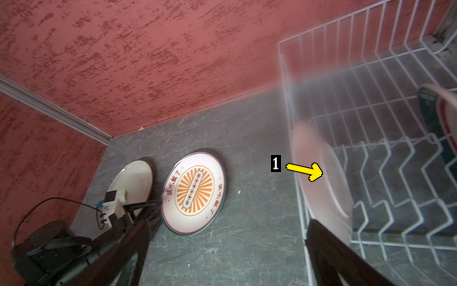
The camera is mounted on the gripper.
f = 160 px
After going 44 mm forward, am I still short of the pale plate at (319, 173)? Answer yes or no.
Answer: yes
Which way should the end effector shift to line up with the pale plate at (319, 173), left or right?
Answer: right
